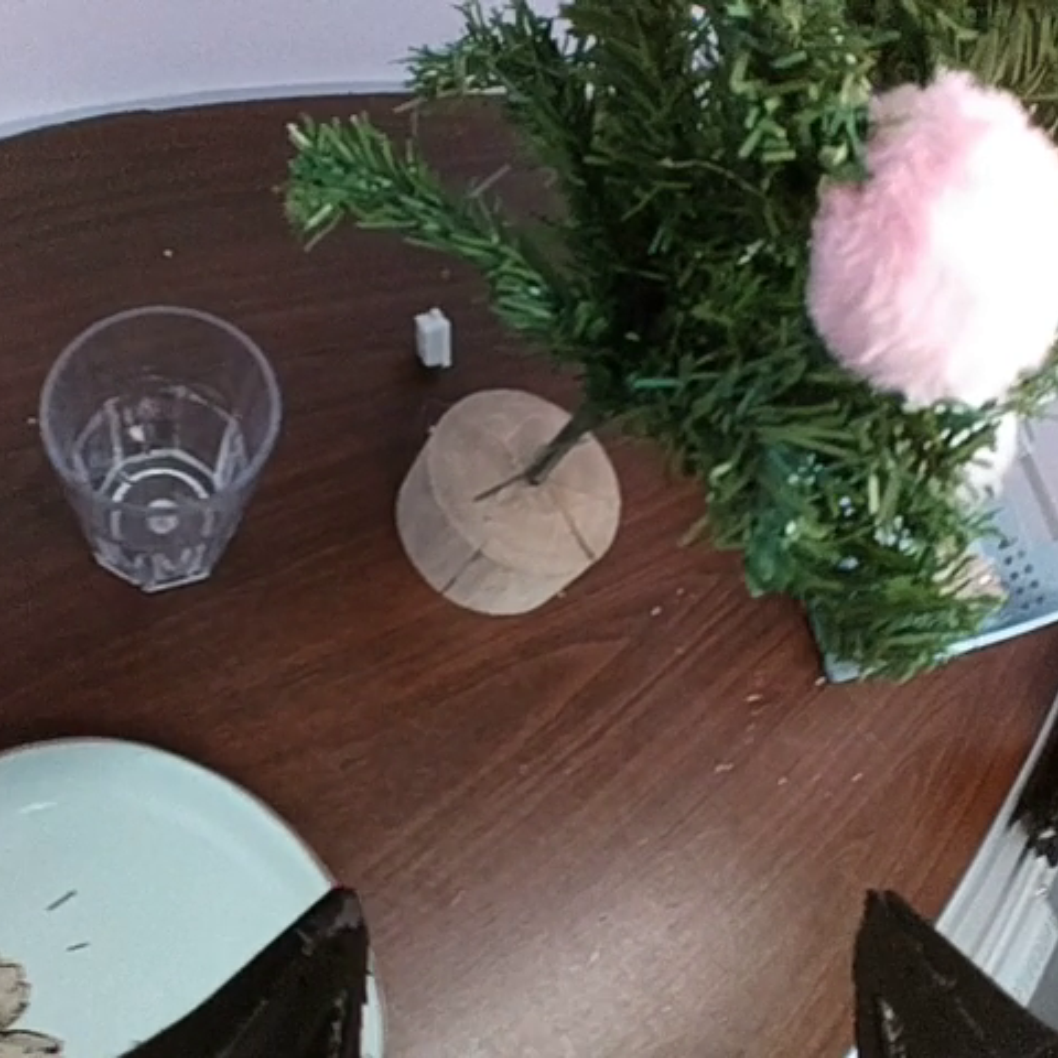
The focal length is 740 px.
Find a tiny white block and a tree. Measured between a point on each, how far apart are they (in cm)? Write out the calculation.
Tiny white block: pixel (435, 336), depth: about 37.0 cm
Tree: pixel (741, 289), depth: about 18.4 cm
Difference in the image plane: about 13.2 cm
Depth difference = 37.0 - 18.4 = 18.6 cm
Total distance = sqrt(difference in the image plane^2 + depth difference^2) = sqrt(13.2^2 + 18.6^2) = 22.8 cm
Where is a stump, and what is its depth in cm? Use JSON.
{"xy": [510, 499], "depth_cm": 31.6}
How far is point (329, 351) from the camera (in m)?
0.36
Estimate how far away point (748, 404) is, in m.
0.17
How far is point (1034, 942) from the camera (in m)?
0.45
